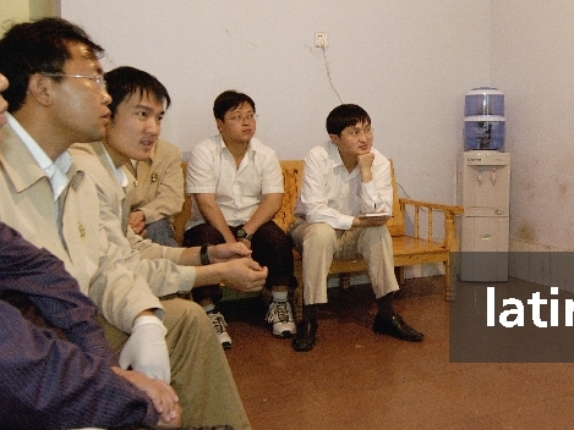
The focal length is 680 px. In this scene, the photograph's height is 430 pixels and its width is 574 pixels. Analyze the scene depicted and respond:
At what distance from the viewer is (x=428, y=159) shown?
4722 millimetres

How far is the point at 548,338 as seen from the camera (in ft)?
10.9

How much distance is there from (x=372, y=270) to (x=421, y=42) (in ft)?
6.25

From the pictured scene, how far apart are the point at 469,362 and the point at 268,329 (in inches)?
44.9

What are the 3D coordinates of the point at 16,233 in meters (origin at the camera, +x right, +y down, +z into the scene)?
(-0.53, 0.03, 1.46)

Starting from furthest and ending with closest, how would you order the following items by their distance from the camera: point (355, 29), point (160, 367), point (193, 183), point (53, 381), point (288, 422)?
point (355, 29)
point (193, 183)
point (288, 422)
point (160, 367)
point (53, 381)

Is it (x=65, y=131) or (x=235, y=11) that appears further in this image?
(x=235, y=11)

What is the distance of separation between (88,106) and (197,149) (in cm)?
196

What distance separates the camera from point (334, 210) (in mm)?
3627

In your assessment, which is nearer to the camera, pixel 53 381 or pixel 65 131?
pixel 53 381

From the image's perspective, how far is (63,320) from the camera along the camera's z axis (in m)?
1.46

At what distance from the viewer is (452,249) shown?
3.95 meters

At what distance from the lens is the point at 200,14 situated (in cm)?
404

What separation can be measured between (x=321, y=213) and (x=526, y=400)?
150 centimetres

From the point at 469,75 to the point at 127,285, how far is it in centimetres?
363

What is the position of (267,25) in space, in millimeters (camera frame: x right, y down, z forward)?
(-113, -1174, 4202)

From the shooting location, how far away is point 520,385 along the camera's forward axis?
2677 millimetres

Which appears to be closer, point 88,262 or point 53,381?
point 53,381

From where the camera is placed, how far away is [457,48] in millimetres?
4706

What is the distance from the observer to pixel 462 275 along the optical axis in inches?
181

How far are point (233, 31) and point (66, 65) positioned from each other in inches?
95.9

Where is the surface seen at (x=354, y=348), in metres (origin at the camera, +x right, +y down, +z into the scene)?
(0.33, 0.64, 3.26)

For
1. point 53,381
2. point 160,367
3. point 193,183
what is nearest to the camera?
point 53,381
